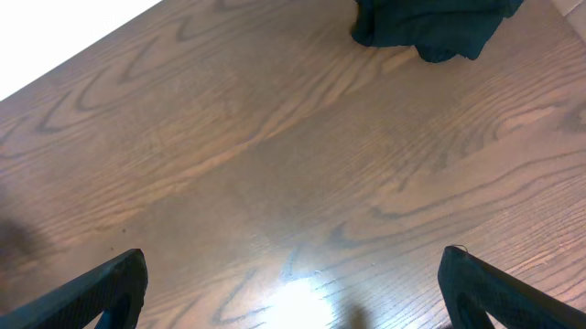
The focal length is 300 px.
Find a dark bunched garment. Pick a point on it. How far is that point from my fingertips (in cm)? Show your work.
Where the fingertips would meet: pixel (289, 272), depth ≈ 9.5 cm
Dark bunched garment: pixel (430, 26), depth ≈ 43.8 cm
Ahead = object depth - fingertip depth = 43.8 - 9.5 = 34.3 cm
Right of the fingertips ≈ 20.9 cm
Down from the fingertips ≈ -23.9 cm
Distance = √(ahead² + right² + down²) = √(34.3² + 20.9² + (-23.9)²) = 46.7 cm
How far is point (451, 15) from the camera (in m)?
0.430
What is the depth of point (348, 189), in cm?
47.4
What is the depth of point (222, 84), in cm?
53.3
